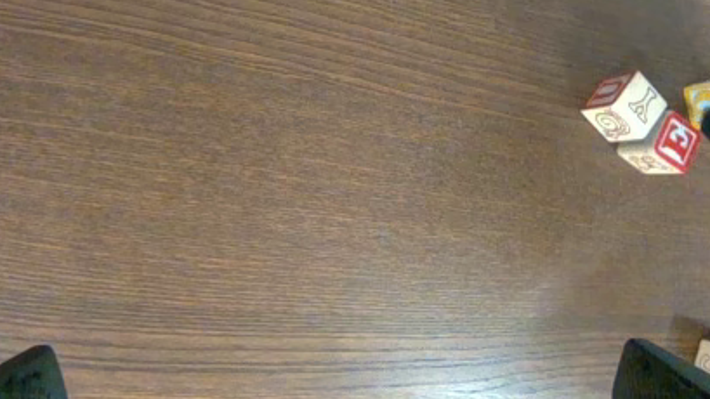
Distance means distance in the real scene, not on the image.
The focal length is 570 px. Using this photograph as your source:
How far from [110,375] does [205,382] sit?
0.047 meters

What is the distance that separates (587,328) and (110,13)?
0.340m

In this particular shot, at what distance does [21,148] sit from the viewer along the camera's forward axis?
0.877ft

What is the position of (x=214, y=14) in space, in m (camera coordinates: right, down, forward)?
(-0.075, -0.098, 0.293)

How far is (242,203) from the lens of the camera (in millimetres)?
300

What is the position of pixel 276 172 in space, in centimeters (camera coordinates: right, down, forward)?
(-4.3, -1.5, 30.6)

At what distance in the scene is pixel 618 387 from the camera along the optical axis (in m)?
0.098

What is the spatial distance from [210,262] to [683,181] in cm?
32.0

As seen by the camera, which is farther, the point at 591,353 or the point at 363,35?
the point at 591,353

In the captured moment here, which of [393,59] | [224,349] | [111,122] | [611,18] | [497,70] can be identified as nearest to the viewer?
[111,122]

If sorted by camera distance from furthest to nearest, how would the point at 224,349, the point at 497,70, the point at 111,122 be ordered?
the point at 497,70 → the point at 224,349 → the point at 111,122

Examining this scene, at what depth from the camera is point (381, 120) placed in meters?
0.323

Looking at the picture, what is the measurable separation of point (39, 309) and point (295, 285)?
0.419 ft

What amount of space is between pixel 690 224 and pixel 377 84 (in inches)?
9.67

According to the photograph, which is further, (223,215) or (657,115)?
(657,115)

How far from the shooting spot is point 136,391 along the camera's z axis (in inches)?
11.31

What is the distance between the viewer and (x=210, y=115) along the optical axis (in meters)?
0.294

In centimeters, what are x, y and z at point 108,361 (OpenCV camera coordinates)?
(-12.4, 8.1, 28.3)

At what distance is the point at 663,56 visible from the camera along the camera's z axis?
38.3cm

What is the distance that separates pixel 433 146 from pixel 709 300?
237 mm

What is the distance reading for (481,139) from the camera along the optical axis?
13.50 inches

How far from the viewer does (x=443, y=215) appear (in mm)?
337
